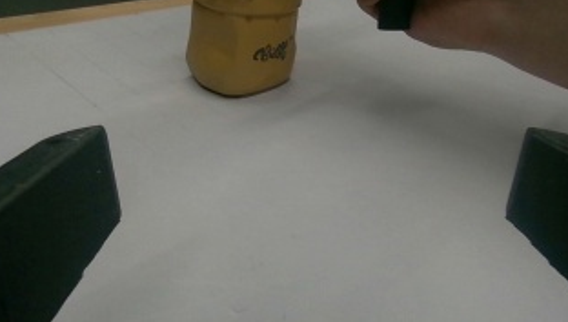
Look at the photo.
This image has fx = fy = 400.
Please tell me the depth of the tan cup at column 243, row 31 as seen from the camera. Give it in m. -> The depth is 0.27 m.
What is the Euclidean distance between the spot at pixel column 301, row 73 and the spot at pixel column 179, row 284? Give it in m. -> The distance is about 0.23 m.
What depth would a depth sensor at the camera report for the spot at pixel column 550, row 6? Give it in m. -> 0.22 m.
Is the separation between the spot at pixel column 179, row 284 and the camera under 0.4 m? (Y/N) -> Y
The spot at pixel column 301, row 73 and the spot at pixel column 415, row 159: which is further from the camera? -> The spot at pixel column 301, row 73 is farther.
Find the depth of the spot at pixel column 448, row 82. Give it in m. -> 0.37 m.
